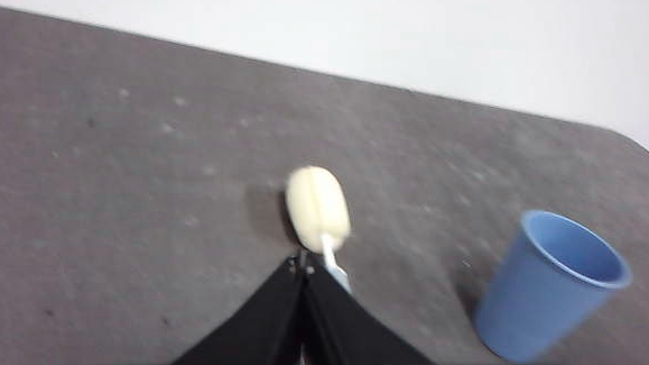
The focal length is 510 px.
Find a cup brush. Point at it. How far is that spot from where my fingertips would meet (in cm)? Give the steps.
Where the fingertips would meet: at (300, 270), depth ≈ 13.3 cm
Cup brush: at (318, 210), depth ≈ 43.9 cm
Ahead = object depth - fingertip depth = 43.9 - 13.3 = 30.6 cm
Right of the fingertips ≈ 1.6 cm
Down from the fingertips ≈ 1.1 cm
Total distance = √(ahead² + right² + down²) = √(30.6² + 1.6² + 1.1²) = 30.7 cm
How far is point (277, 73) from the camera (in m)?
0.784
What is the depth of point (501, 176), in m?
0.718
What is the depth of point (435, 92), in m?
0.917
